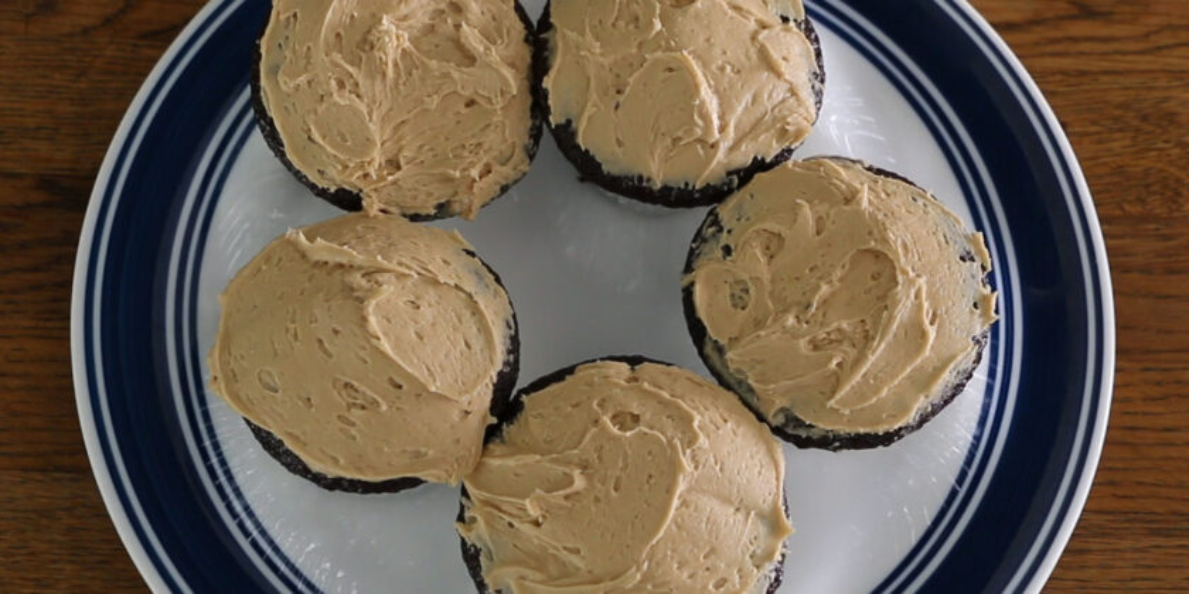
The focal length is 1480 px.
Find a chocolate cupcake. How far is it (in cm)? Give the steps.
Position in the image: (838, 303)
Opposite edges: (691, 246), (980, 357)
Apparent size = sqrt((980 - 691)^2 + (357 - 246)^2) = 310 px
Physical size ≈ 7.0 cm
Depth = focal length * physical size / apparent size = 1480 * 7.0 / 310 = 33.4 cm
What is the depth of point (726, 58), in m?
0.334
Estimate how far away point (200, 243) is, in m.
0.370
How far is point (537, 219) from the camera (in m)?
0.374
